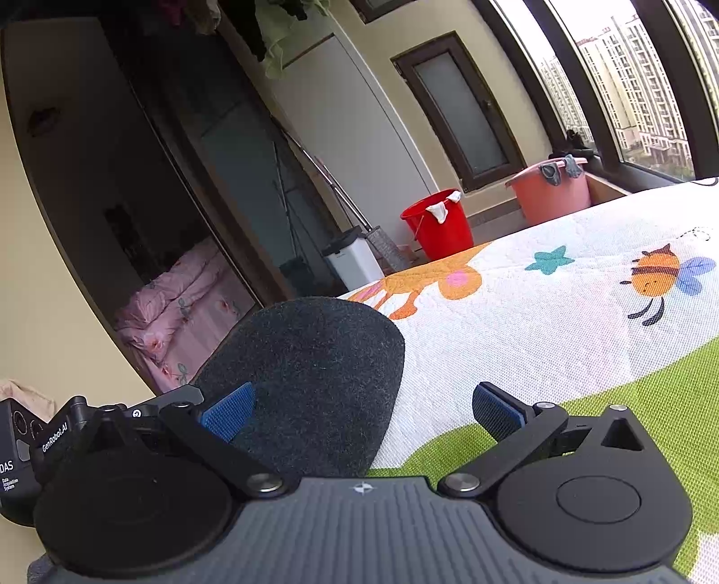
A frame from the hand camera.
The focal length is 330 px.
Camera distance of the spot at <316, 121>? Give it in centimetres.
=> Close to 186.7 centimetres.
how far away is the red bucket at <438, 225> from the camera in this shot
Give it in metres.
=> 1.618 metres.
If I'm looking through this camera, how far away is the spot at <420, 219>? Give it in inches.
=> Estimated at 64.7 inches.
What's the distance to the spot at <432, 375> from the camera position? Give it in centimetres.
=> Roughly 22.4 centimetres from the viewpoint.
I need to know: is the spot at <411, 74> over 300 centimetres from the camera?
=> no
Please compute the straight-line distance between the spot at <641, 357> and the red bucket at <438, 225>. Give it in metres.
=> My estimate is 1.564 metres.
